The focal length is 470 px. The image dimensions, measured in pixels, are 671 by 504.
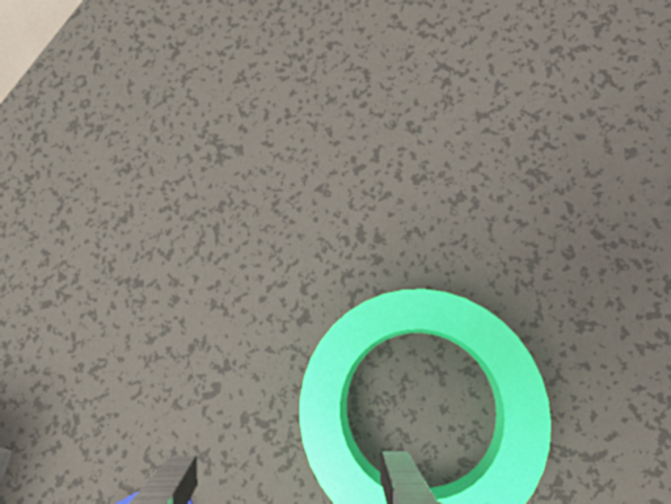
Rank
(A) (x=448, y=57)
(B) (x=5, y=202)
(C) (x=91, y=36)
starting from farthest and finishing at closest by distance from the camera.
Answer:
(C) (x=91, y=36) > (B) (x=5, y=202) > (A) (x=448, y=57)

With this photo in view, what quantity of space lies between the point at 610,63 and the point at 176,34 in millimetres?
277

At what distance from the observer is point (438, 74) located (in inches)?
11.28

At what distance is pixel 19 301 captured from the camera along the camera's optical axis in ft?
0.975

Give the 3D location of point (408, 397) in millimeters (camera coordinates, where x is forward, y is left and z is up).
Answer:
(245, -38, -75)

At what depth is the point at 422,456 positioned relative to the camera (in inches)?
9.34

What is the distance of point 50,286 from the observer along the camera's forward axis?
0.971ft

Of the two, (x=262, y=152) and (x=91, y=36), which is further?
(x=91, y=36)

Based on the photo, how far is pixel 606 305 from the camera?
0.787 ft

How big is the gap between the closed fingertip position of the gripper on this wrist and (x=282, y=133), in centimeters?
20.4

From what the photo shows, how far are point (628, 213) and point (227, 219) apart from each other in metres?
0.223

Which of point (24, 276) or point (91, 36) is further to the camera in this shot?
point (91, 36)

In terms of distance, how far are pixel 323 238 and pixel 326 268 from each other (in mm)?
18

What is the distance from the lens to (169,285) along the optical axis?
0.927ft

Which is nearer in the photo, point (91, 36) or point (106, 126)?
point (106, 126)

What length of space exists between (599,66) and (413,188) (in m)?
0.127

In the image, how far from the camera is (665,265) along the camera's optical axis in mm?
240

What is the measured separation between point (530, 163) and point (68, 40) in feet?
1.079

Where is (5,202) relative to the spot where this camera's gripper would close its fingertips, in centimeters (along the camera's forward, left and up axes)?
(16.7, 20.7, 10.1)

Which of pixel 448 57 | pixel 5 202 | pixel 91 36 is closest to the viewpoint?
pixel 448 57

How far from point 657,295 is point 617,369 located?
1.67 inches

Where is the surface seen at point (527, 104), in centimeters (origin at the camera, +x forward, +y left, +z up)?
(27.3, -11.1, 8.5)

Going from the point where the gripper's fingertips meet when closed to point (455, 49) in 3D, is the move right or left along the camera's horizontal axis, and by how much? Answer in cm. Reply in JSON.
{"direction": "right", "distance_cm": 8.8}

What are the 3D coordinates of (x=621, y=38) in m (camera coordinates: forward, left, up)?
(0.273, -0.165, 0.123)

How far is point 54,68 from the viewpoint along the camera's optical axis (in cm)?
33.8

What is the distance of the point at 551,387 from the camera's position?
235mm
